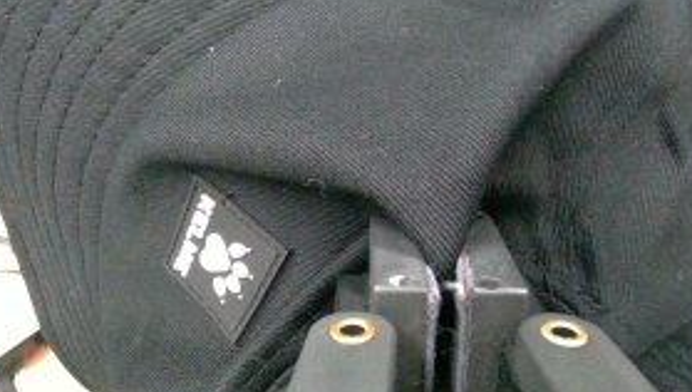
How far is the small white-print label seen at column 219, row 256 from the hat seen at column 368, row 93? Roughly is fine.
2in
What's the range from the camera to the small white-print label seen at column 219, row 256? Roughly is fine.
5in
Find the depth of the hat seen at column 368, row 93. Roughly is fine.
4in
